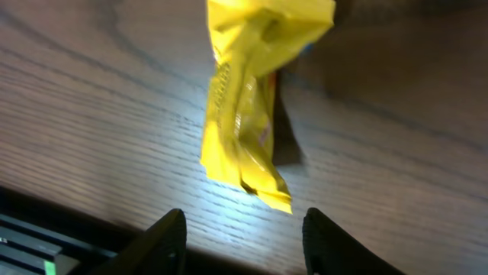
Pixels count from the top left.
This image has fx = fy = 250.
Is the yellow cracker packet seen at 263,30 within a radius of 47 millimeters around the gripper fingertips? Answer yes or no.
no
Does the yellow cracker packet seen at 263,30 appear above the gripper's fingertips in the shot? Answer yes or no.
yes
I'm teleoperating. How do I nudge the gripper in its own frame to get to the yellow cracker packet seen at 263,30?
right 9 millimeters / up 69 millimeters / forward 39 millimeters
